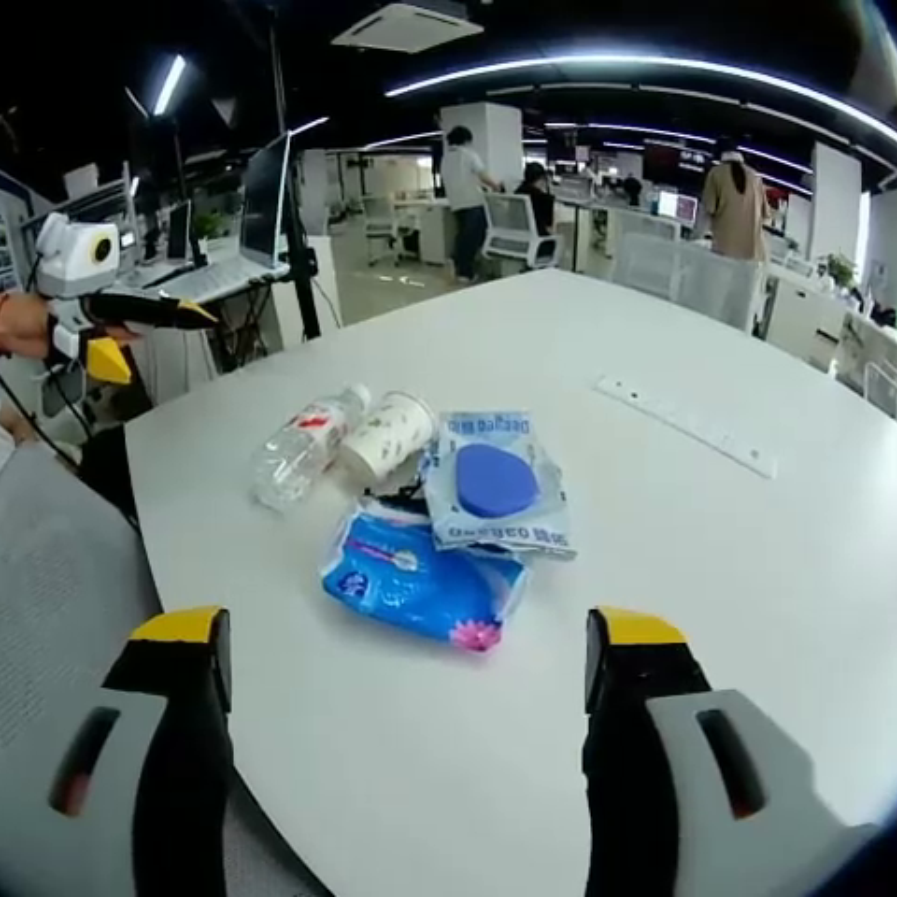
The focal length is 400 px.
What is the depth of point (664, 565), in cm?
27.1
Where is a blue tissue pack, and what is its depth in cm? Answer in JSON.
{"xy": [389, 574], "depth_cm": 26.2}
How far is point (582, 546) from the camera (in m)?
0.303
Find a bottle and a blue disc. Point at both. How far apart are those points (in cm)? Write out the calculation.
Bottle: at (301, 449), depth ≈ 37.2 cm
Blue disc: at (494, 481), depth ≈ 33.3 cm
Difference in the image plane ≈ 17.8 cm
Depth difference = 37.2 - 33.3 = 3.9 cm
Total distance = √(difference in the image plane² + depth difference²) = √(17.8² + 3.9²) = 18.2 cm
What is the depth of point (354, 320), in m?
2.945
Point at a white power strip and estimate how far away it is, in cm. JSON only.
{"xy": [709, 438], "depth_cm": 39.3}
